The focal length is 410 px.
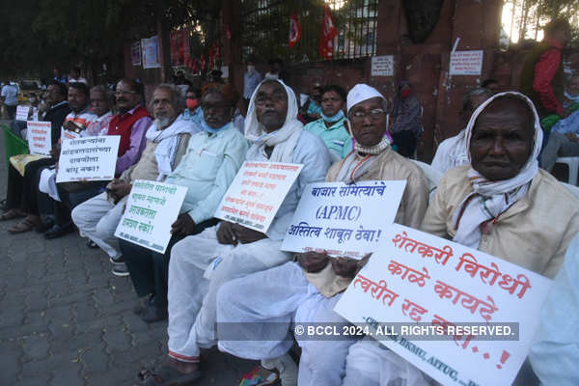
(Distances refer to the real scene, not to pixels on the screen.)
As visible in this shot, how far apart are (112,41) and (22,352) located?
11227mm

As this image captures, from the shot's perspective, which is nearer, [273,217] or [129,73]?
[273,217]

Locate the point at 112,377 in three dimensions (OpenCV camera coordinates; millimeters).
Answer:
(-1203, 1256, 2779)

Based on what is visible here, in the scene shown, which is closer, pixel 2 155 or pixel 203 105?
pixel 203 105

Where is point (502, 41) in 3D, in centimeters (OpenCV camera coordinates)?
(327, -234, 629)

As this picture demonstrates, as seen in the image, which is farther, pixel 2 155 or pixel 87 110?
pixel 2 155

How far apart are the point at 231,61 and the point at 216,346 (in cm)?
975

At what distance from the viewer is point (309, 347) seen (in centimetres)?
208

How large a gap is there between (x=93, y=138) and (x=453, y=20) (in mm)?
5836

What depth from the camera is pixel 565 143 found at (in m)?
5.02

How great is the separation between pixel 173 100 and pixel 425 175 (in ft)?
8.74

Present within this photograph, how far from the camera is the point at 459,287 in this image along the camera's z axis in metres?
1.67

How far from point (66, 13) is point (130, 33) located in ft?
26.5

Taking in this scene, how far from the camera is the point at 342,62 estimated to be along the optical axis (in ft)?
28.3

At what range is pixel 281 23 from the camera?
10320 mm

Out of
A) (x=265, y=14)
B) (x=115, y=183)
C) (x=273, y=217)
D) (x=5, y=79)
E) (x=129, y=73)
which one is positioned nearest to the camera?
(x=273, y=217)

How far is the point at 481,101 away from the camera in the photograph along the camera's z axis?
3.93 metres

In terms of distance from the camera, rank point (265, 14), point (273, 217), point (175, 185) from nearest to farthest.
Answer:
point (273, 217)
point (175, 185)
point (265, 14)

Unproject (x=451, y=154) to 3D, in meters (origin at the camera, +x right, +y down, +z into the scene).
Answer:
(1.49, -0.35, 3.77)

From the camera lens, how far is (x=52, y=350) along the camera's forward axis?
308 centimetres

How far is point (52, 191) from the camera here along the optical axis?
5234 millimetres

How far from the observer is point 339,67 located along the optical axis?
8.72 metres

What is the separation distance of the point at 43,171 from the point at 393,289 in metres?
5.19
